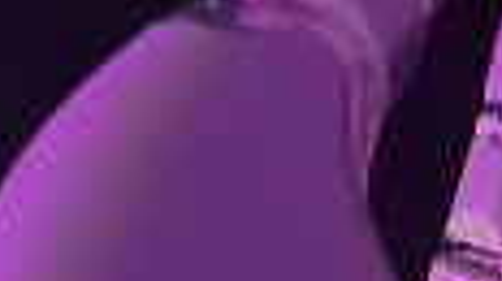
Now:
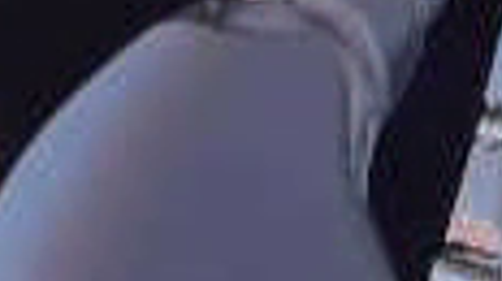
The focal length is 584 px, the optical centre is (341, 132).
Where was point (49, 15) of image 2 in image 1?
[89, 8]
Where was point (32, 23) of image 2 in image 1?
[71, 16]
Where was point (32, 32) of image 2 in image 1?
[71, 25]
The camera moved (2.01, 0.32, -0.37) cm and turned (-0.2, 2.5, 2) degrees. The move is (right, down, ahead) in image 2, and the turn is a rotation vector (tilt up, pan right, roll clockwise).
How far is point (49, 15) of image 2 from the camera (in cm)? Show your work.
In image 1: (89, 8)
Lens distortion: too large to triangulate
Estimated depth: about 82.0 cm
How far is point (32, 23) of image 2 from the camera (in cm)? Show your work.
In image 1: (71, 16)
Lens distortion: too large to triangulate
Estimated depth: about 82.8 cm
